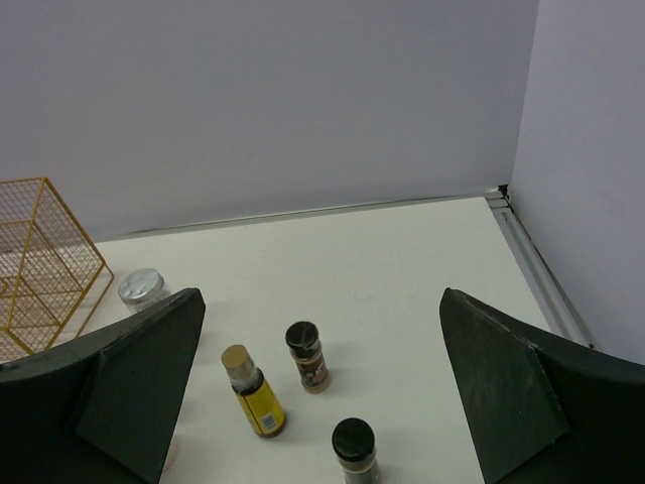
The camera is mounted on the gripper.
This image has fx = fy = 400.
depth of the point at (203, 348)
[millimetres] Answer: About 614 mm.
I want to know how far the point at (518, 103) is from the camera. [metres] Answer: About 0.700 m.
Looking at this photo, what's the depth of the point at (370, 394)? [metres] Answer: About 0.510 m.
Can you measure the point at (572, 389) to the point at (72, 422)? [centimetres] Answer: About 9.1 cm.
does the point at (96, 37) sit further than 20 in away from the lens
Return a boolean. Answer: True
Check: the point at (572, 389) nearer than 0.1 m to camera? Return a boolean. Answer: True
